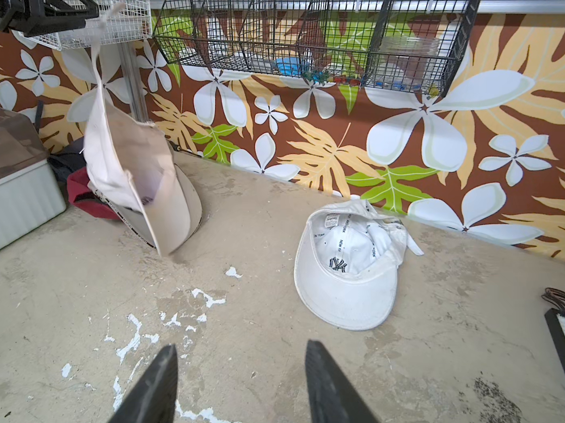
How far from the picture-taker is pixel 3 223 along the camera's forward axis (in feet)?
1.49

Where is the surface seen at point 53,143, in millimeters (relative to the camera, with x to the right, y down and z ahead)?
(-634, -177, 656)

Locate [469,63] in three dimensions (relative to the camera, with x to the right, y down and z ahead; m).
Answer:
(0.320, -0.242, 0.527)

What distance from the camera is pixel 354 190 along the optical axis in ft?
2.41

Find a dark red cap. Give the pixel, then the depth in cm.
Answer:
[80,194], 46.3 cm

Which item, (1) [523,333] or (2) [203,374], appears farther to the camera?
(1) [523,333]

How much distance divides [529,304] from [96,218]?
0.83 metres

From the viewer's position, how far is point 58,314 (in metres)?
0.39

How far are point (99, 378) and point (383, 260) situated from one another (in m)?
0.47

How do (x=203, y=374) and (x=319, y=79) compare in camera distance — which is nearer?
(x=203, y=374)

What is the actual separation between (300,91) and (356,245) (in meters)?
0.36

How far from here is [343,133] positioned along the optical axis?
671 mm

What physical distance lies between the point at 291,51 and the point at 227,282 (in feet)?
1.60

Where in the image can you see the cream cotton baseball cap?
[139, 181]

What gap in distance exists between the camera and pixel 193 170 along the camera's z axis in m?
0.76

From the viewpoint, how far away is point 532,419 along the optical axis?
37.8cm

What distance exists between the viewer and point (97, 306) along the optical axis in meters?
0.41

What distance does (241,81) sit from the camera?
70.0cm

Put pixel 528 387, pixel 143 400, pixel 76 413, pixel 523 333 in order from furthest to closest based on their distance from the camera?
1. pixel 523 333
2. pixel 528 387
3. pixel 76 413
4. pixel 143 400
